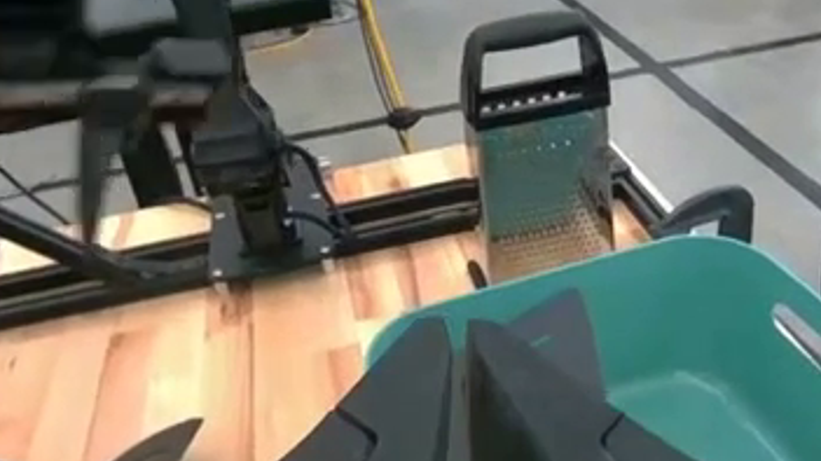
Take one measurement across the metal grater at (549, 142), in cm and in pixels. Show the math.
Actual size ≈ 10.9 cm
Opposite edges: (474, 154), (606, 134)
Size in pixels = √((606 − 474)² + (154 − 134)²) = 134 px
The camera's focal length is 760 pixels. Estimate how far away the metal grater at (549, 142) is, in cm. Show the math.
Depth = focal length × actual size ÷ size in pixels = 760 × 10.9 ÷ 134 = 61.8 cm
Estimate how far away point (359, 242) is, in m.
0.770
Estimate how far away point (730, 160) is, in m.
2.410
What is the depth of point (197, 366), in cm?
66.5
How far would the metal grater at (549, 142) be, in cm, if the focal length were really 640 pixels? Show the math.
Depth = focal length × actual size ÷ size in pixels = 640 × 10.9 ÷ 134 = 52.1 cm
